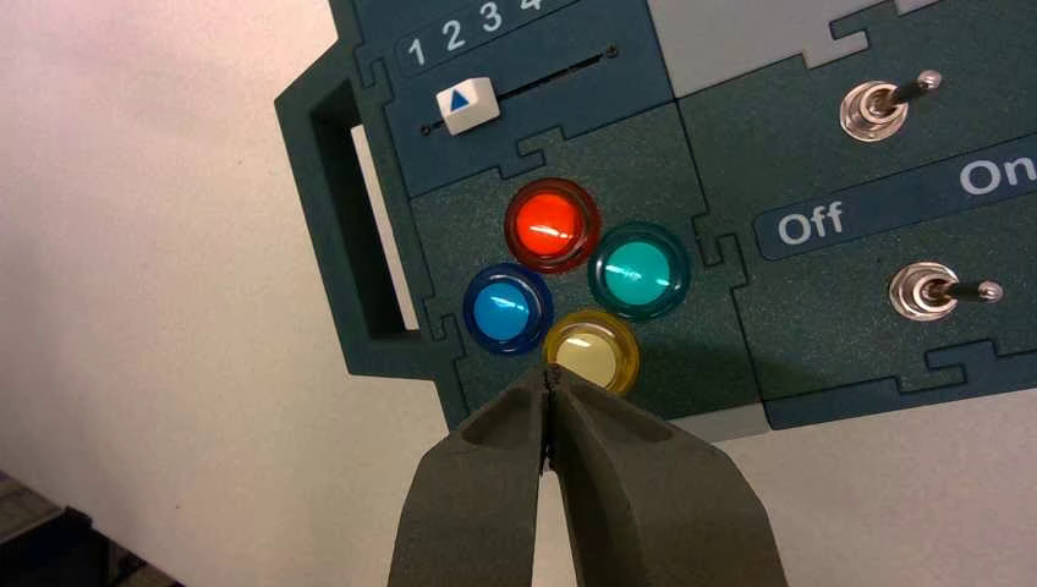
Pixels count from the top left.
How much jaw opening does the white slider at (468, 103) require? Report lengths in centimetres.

About 2 centimetres, judging by the image.

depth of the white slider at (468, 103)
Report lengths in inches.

Around 7 inches.

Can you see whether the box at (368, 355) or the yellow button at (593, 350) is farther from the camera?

Looks like the box.

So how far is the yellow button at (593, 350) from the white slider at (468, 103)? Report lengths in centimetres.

Approximately 9 centimetres.

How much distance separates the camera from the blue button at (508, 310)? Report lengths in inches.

Roughly 7 inches from the viewpoint.

